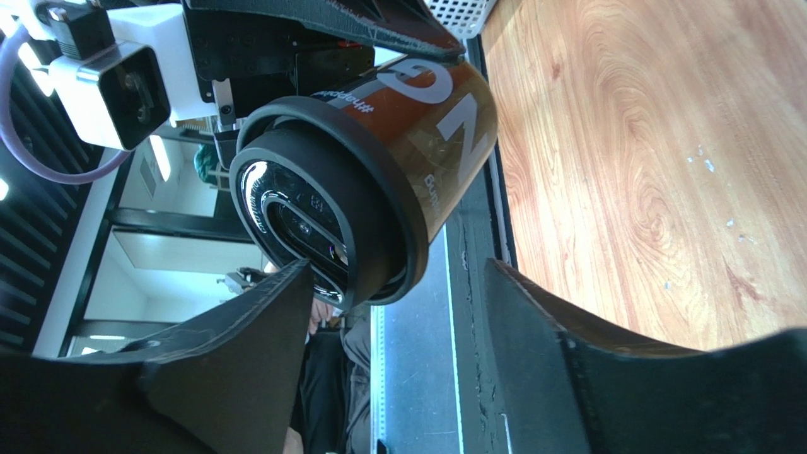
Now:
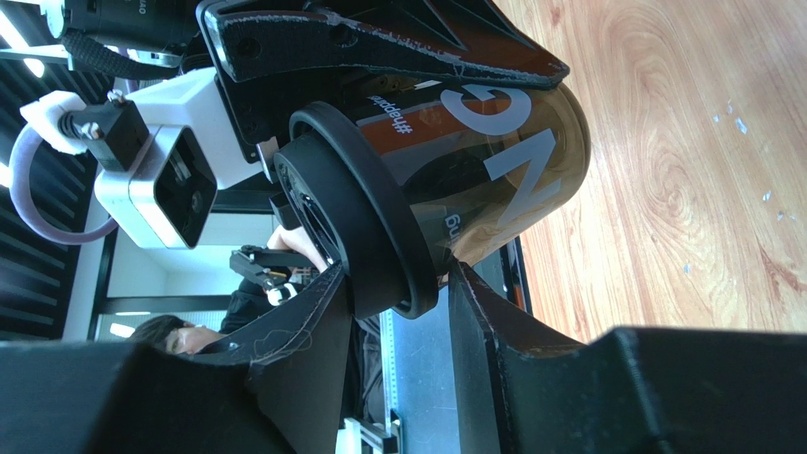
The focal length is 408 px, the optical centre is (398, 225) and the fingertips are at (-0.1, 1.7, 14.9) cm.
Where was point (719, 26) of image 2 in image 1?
[690, 86]
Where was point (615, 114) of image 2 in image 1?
[606, 154]
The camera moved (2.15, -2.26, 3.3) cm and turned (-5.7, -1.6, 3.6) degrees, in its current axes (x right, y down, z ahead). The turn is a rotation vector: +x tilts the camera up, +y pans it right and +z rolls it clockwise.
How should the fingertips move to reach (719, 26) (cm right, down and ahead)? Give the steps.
Same point in image 1: (690, 86)
Lens distortion: small
Without the rotation = (690, 86) rotated by (5.7, 1.6, -3.6) degrees = (710, 15)
Disparity in y = 15 - 26 = -11 px
Pixels from centre = 15 - 225 = -210 px
Depth = (focal length * move down - pixels from centre * move ahead) / disparity = (408 * (-2.26) - (-210) * 3.3) / (-11) = (-922.08 - (-693)) / (-11) = -229.08 / (-11) = 20.8 cm
Right of the camera ≈ 16.6 cm
Down from the camera ≈ -10.3 cm
Offset = (right, down, depth) - fingertips = (16.6, -10.3, 20.8) - (-0.1, 1.7, 14.9) = (16.7, -12.0, 5.9) cm
Between the fingers? no
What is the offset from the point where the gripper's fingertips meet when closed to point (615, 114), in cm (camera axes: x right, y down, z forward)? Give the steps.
Same point in image 1: (606, 154)
Lens distortion: small
Without the rotation = (606, 154) rotated by (5.7, 1.6, -3.6) degrees = (620, 96)
Disparity in y = 96 - 114 = -18 px
Pixels from centre = 96 - 225 = -129 px
Depth = (focal length * move down - pixels from centre * move ahead) / disparity = (408 * (-2.26) - (-129) * 3.3) / (-18) = (-922.08 - (-425.7)) / (-18) = -496.38 / (-18) = 27.6 cm
Right of the camera ≈ 14.8 cm
Down from the camera ≈ -7.6 cm
Offset = (right, down, depth) - fingertips = (14.8, -7.6, 27.6) - (-0.1, 1.7, 14.9) = (14.9, -9.3, 12.7) cm
Between the fingers? no
